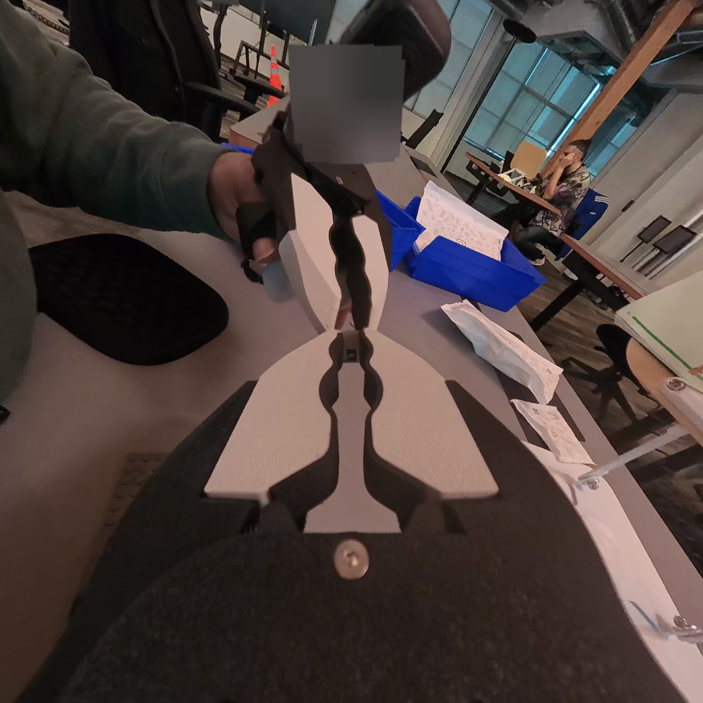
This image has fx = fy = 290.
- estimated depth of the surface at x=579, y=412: 516 mm
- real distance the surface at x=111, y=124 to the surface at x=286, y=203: 231 mm
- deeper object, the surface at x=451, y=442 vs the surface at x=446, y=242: the surface at x=446, y=242
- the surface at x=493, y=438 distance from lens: 76 mm
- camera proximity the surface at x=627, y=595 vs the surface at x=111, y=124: the surface at x=111, y=124
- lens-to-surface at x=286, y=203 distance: 150 mm
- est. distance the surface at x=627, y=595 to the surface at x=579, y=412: 293 mm
